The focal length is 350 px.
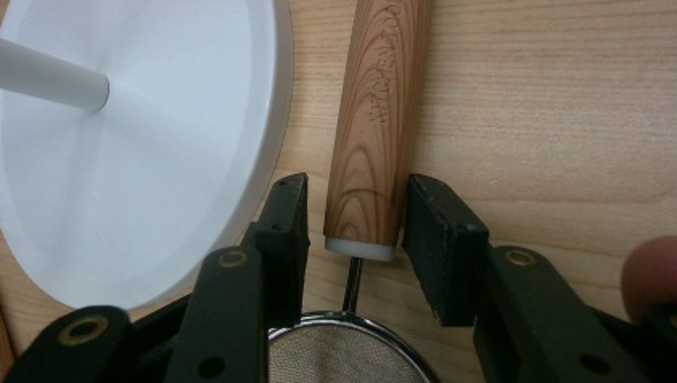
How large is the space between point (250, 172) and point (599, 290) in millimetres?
113

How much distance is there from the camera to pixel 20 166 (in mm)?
194

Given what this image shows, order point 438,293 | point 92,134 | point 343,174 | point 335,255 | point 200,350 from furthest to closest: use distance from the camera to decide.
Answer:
1. point 92,134
2. point 335,255
3. point 343,174
4. point 438,293
5. point 200,350

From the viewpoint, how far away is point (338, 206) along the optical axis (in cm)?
8.7

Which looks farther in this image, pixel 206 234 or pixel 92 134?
pixel 92 134

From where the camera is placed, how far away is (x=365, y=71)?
0.322 ft

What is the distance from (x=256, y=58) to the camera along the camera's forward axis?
130 mm

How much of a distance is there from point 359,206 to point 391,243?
14 mm

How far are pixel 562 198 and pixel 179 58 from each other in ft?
0.497

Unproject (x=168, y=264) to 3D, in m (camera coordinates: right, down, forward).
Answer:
(-0.070, 0.030, 0.143)

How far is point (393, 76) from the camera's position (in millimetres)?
96

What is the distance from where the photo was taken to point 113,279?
0.157 metres

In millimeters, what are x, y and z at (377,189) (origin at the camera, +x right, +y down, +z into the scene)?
(10, -1, 94)

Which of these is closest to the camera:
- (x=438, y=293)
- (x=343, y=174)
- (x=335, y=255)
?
(x=438, y=293)

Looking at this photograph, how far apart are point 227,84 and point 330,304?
0.092m

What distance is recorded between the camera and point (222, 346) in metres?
0.050

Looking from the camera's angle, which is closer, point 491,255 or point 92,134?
point 491,255

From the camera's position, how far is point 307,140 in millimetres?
132

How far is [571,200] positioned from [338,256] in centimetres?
7.3

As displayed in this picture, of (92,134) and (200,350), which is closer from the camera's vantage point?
(200,350)

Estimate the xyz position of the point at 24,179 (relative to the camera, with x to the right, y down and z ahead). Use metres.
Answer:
(-0.175, -0.007, 0.192)

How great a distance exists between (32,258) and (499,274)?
0.227m

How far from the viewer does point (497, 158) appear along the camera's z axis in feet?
0.343
